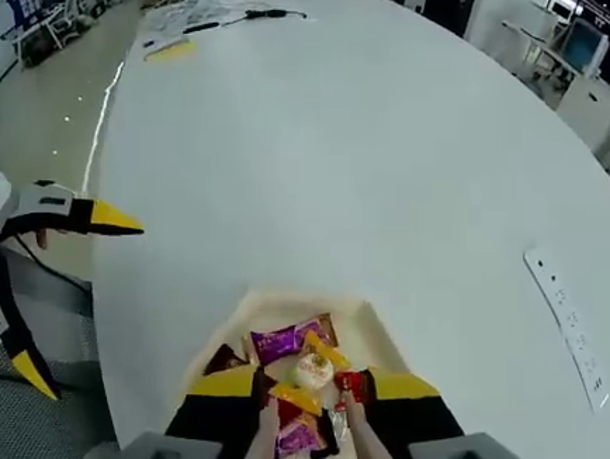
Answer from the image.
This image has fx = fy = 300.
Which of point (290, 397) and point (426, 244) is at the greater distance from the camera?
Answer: Point (426, 244).
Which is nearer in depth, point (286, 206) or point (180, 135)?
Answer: Point (286, 206).
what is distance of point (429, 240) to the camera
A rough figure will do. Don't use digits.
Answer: Thirty-six centimetres.
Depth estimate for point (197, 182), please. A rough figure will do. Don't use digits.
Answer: Forty centimetres.
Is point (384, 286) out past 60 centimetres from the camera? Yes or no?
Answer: No.
